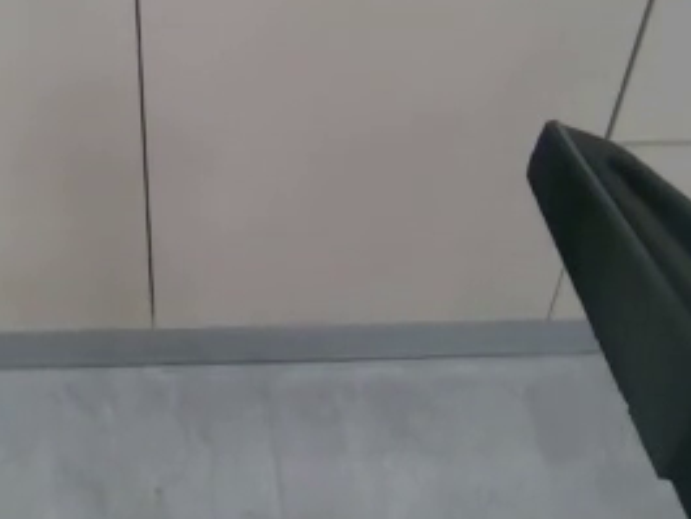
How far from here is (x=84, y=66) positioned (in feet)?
2.225

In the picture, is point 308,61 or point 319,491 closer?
point 308,61

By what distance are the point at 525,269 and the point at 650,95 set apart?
0.722ft

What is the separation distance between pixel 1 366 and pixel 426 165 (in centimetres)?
53.5

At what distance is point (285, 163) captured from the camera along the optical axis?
31.08 inches

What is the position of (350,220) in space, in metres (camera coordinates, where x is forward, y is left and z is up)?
(0.853, -0.001, 0.040)

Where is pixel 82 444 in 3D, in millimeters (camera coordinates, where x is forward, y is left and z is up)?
(909, 288, -204)

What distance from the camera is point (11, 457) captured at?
883 mm

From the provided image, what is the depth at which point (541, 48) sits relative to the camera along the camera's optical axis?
0.760 meters

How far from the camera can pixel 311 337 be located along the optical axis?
3.283 feet

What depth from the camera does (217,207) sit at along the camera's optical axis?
81.1 cm

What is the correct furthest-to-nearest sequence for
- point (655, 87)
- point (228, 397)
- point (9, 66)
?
point (228, 397), point (655, 87), point (9, 66)

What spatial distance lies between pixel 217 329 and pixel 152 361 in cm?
9.4

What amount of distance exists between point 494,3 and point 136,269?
1.365 feet

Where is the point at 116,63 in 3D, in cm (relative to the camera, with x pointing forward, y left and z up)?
(68.3, 19.1, 16.4)

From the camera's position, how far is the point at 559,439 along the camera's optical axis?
1.007 m

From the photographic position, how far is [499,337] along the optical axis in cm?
106.3

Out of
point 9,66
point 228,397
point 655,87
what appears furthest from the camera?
point 228,397

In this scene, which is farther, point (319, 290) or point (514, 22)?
point (319, 290)

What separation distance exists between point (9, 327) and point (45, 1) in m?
0.383

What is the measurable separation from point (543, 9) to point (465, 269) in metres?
0.296

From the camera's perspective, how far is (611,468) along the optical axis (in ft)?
3.254

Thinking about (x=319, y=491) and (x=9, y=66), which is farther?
(x=319, y=491)
